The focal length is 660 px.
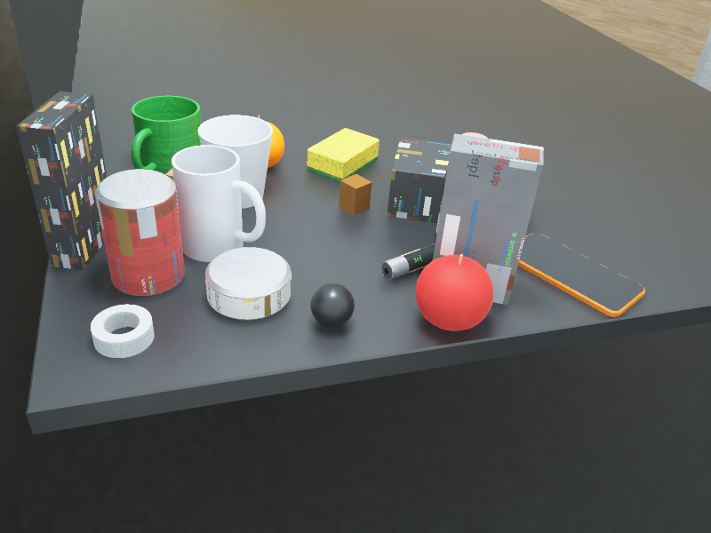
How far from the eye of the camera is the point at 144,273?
651 mm

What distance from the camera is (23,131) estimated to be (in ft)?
2.004

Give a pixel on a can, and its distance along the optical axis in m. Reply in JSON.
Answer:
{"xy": [141, 231], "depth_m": 0.624}

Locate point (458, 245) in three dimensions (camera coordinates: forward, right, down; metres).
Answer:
(0.671, 0.104, -0.021)

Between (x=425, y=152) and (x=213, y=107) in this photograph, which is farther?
(x=213, y=107)

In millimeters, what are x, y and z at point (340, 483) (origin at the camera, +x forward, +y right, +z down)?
(1368, -30, 449)

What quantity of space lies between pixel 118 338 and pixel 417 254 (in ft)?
1.053

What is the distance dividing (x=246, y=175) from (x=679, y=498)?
3.848ft

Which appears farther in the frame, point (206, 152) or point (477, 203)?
point (206, 152)

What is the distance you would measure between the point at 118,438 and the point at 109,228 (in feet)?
3.077

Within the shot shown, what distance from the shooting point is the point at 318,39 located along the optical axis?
4.585 feet

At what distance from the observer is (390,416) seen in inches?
60.05

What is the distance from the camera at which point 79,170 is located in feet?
2.186

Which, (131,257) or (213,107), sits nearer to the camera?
(131,257)

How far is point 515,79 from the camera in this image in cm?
127.4

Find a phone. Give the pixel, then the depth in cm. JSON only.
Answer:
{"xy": [579, 275], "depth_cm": 73.8}

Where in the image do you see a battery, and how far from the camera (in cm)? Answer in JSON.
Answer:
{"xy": [408, 262], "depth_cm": 72.0}

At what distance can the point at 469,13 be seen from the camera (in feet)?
5.395

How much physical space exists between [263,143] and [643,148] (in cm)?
62.7

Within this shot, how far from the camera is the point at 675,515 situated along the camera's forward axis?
4.453 feet
